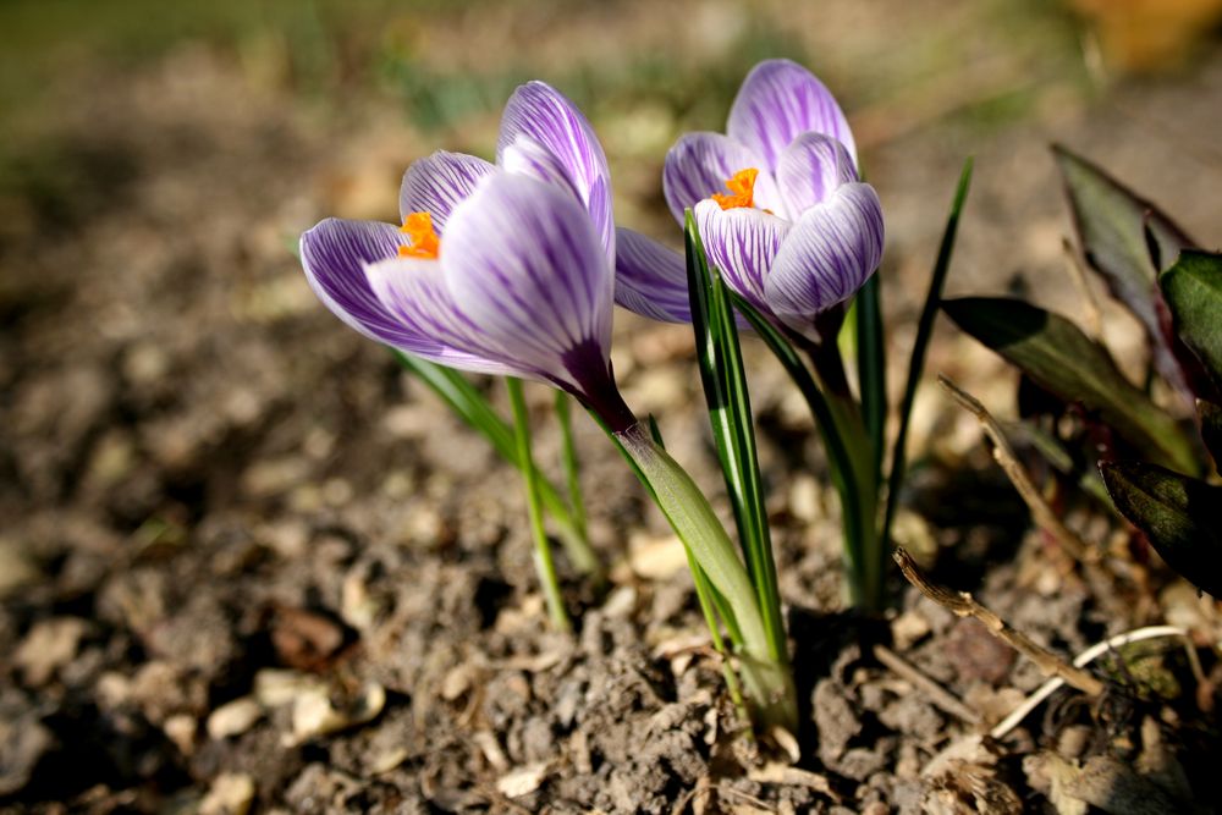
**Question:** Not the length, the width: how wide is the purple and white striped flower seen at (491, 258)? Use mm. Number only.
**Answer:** 43

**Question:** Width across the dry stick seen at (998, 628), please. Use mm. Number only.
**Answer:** 3

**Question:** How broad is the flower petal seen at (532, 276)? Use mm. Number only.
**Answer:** 21

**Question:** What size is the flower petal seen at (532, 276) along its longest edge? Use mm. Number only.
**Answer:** 32

